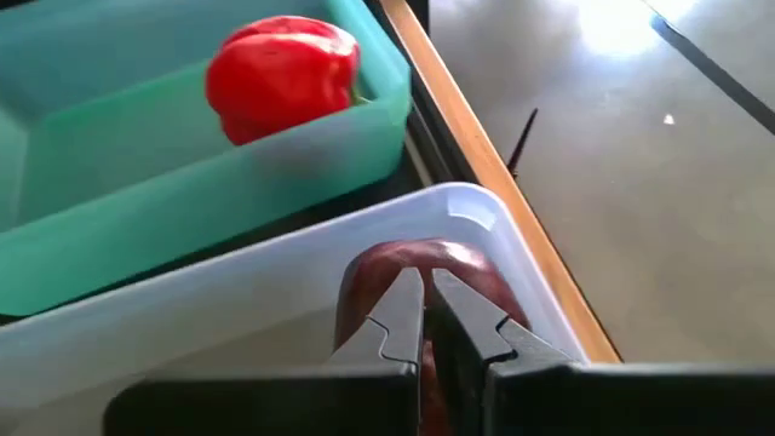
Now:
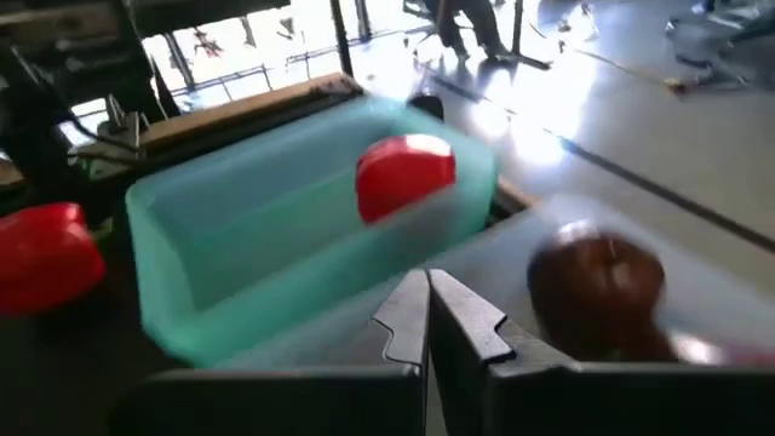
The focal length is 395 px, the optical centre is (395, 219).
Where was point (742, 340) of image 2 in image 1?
out of view
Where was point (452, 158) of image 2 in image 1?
[348, 64]
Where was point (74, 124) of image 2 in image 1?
out of view
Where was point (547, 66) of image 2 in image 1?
out of view
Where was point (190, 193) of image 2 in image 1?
[22, 55]
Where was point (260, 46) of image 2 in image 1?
out of view
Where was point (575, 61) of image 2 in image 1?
out of view
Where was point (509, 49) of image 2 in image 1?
out of view
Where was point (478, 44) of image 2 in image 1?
out of view
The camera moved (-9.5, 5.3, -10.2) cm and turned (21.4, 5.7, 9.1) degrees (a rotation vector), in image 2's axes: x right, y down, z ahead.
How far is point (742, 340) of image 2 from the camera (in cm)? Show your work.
Same point in image 1: out of view, so can't triangulate
Estimated depth ≈ 17.8 cm
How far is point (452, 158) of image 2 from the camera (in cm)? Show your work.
Same point in image 1: (348, 64)
Lens distortion: small
Corrected for the turn = (348, 64) rotated by (-21.4, -5.7, -9.1) degrees = (300, 229)
Disparity in x = 300 - 452 = -152 px
Pixels from centre = 300 - 395 = -95 px
Depth = (focal length × move right - pixels from centre × move ahead) / disparity = (395 × (-9.5) - (-95) × (-10.2)) / (-152) = (-3752.5 - 969) / (-152) = -4721.5 / (-152) = 31.1 cm
